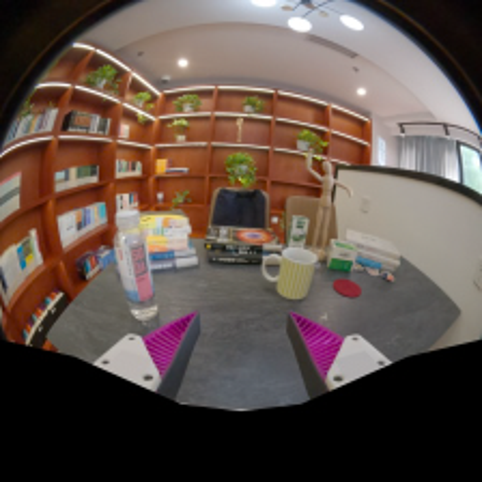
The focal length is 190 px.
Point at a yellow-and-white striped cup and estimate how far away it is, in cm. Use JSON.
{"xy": [298, 270], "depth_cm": 37.6}
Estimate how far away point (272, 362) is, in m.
0.24
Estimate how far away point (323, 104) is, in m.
1.93
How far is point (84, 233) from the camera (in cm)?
130.8
